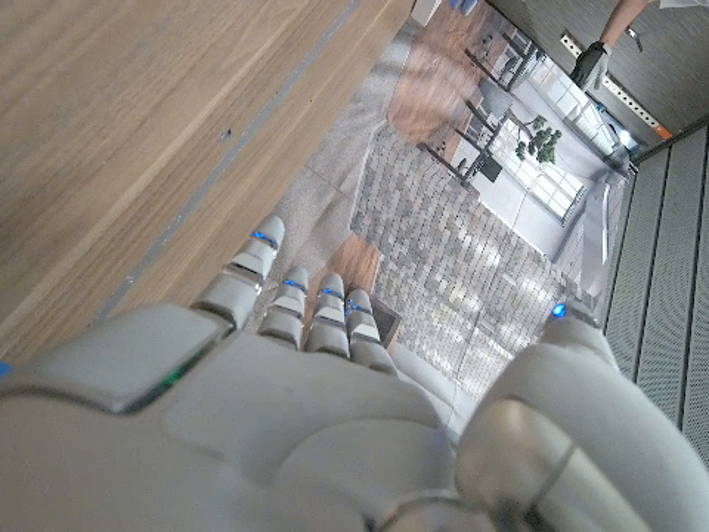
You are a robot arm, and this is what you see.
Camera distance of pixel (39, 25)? 0.147m
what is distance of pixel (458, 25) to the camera 0.939m
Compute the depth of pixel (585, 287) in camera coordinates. 0.828m
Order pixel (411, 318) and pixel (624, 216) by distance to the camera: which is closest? Pixel (411, 318)
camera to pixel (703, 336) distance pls 1.152m
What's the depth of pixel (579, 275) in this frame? 0.833m
